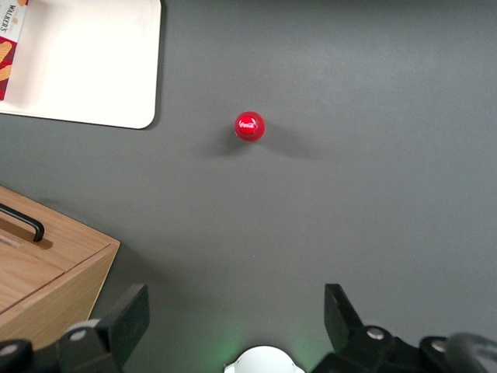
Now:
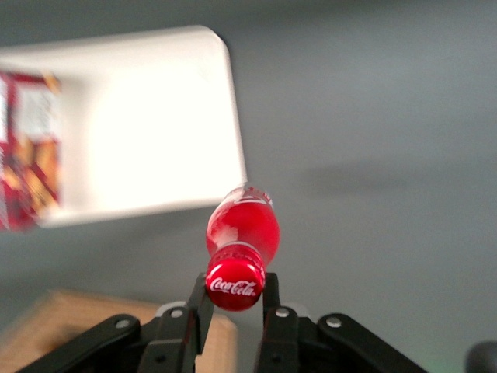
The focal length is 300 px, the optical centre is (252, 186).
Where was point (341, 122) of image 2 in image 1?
[240, 89]
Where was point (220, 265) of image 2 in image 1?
moved
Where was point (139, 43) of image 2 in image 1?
out of view
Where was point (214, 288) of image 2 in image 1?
moved
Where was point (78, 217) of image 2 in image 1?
[14, 111]
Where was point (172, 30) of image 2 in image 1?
out of view
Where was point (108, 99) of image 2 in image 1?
[65, 23]
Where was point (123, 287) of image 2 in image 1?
[33, 183]
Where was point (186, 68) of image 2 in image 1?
[130, 16]
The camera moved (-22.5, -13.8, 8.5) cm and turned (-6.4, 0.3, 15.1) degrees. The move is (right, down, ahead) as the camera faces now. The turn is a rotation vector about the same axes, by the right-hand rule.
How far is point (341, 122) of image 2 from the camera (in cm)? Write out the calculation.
In image 1: (240, 89)
Lens distortion: small
Without the rotation = (240, 89) rotated by (6.4, -0.3, -15.1) degrees = (207, 58)
Parallax in x = 207 - 341 = -134 px
Pixels from centre = 207 - 252 = -45 px
Depth = (focal length * move right - pixels from centre * move ahead) / parallax = (300 * (-22.5) - (-45) * 8.5) / (-134) = (-6750 - (-382.5)) / (-134) = -6367.5 / (-134) = 47.5 cm
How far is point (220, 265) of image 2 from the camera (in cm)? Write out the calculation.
In image 1: it moved, so can't triangulate
Depth by eye ~ 12.8 cm
